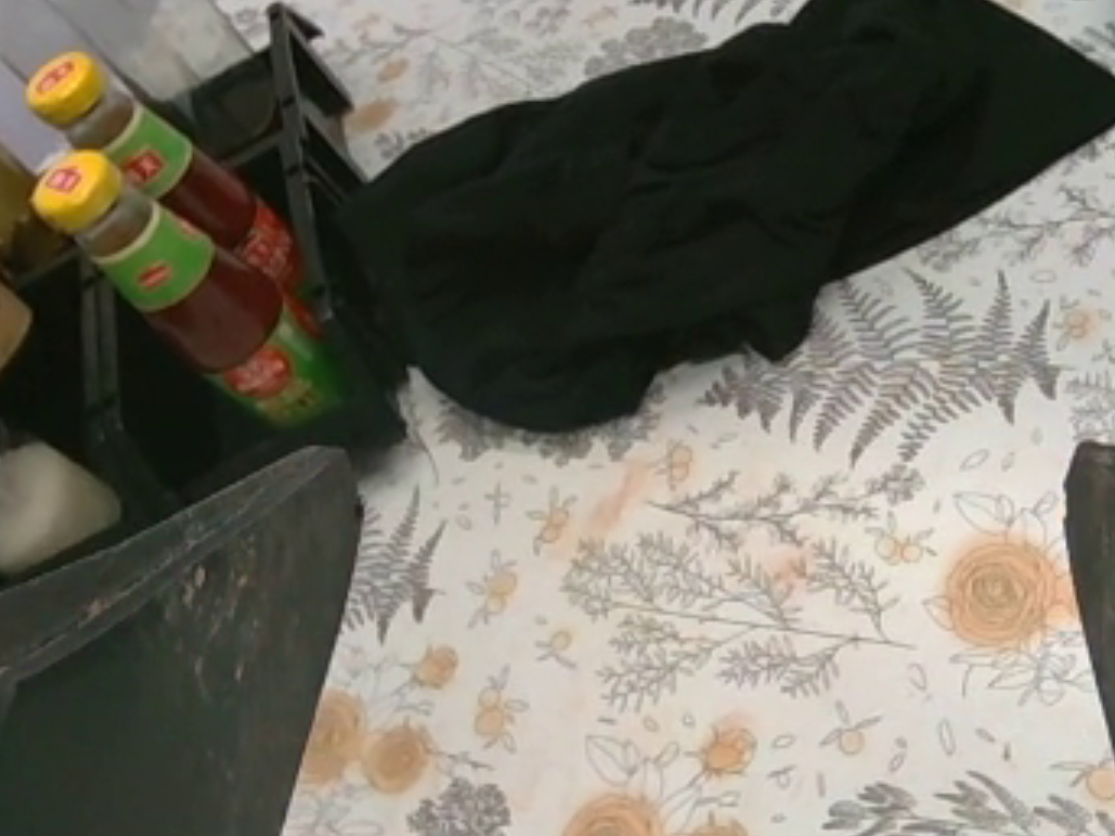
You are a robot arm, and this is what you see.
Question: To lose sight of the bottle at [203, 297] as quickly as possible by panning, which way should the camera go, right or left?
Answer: right

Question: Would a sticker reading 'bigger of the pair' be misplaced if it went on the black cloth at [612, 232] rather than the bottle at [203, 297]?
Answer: no

